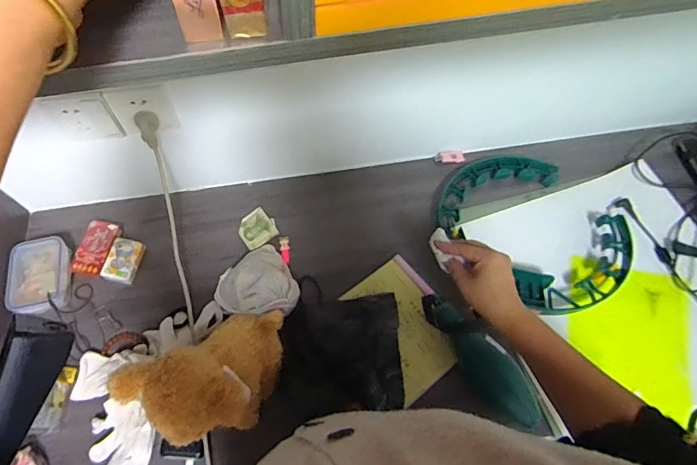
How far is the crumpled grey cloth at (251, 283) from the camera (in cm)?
72.0
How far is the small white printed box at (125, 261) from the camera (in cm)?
77.9
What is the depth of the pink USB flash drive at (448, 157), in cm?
84.9
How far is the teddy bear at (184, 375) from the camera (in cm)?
58.0
